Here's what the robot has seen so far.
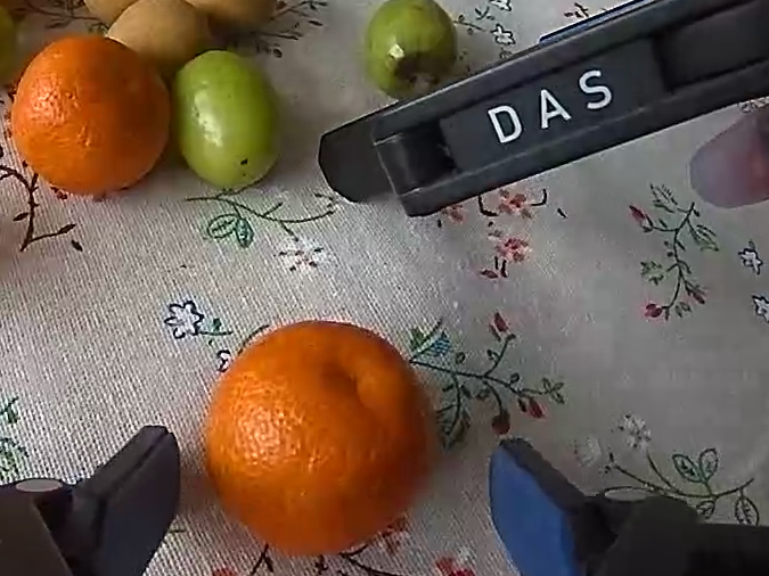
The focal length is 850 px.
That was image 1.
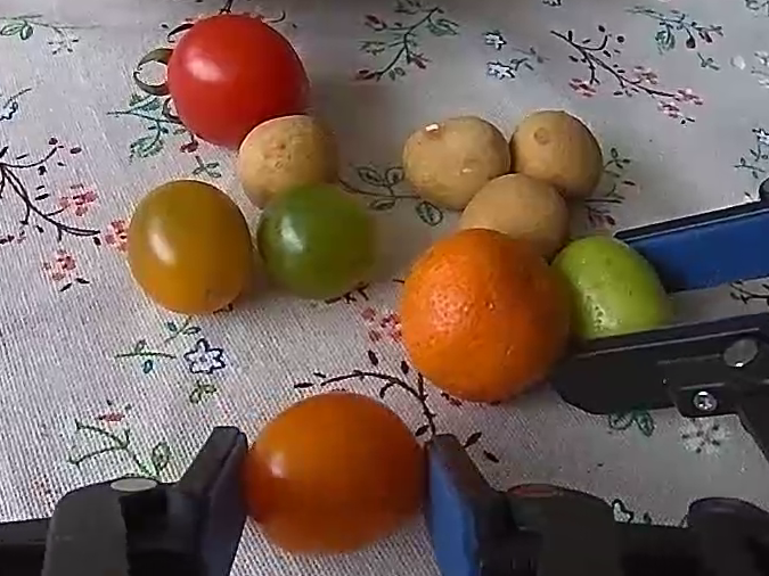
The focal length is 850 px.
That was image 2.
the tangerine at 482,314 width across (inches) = 1.4
